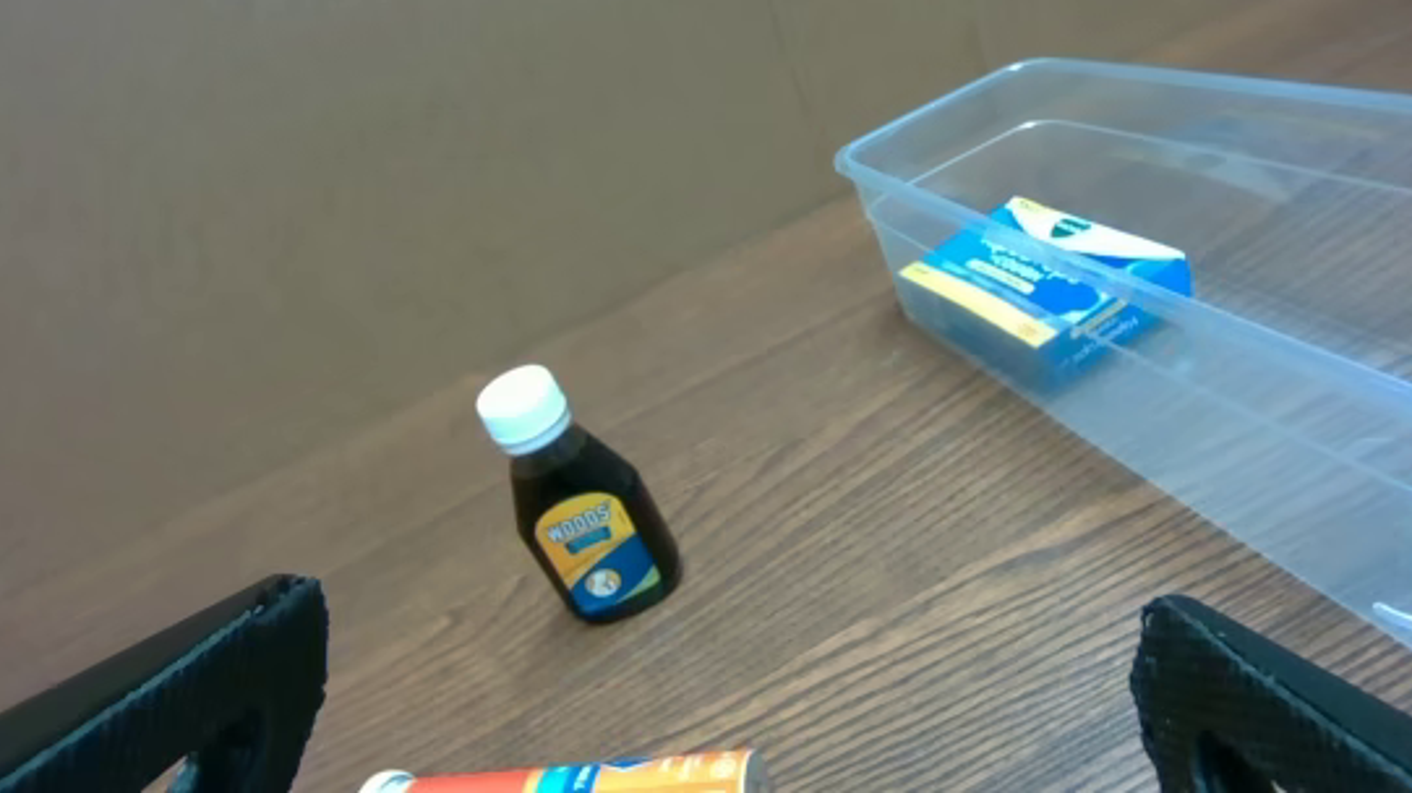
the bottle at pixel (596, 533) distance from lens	32.6 centimeters
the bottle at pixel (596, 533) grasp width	4.8 centimeters
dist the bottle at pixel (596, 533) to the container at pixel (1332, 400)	24.0 centimeters
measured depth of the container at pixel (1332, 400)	20.6 centimeters
